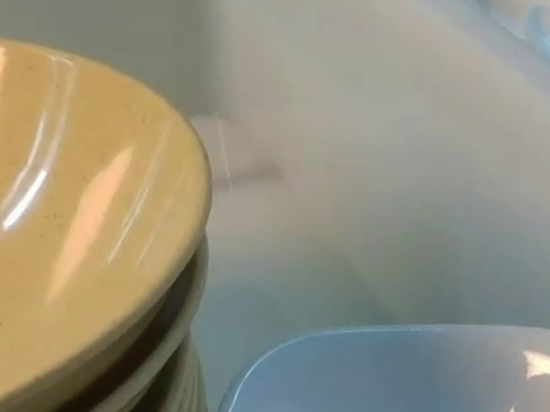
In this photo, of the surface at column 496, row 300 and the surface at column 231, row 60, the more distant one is the surface at column 231, row 60.
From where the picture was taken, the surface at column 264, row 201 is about 583 millimeters away.
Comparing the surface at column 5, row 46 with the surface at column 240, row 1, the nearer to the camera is the surface at column 5, row 46.
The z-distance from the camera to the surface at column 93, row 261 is 326 millimeters.
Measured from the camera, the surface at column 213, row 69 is 646 millimeters away.
